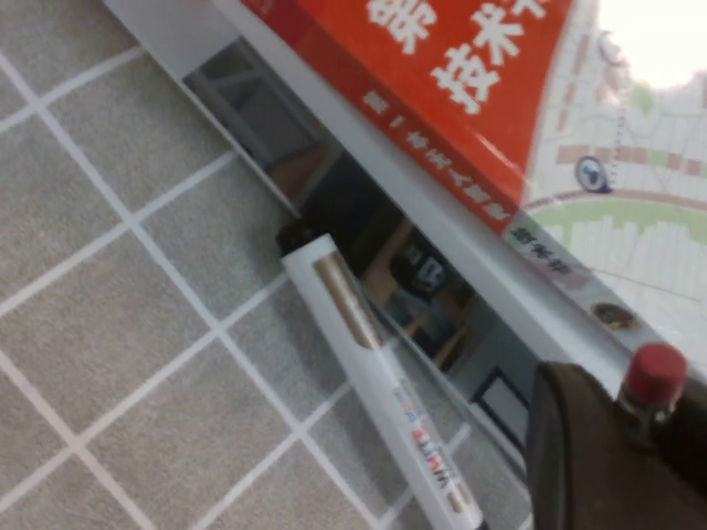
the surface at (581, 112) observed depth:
19 centimetres
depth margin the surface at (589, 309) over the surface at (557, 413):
10 centimetres
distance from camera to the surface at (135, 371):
18 centimetres
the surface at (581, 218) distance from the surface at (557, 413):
10 centimetres
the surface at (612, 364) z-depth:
20 centimetres
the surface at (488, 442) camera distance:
23 centimetres
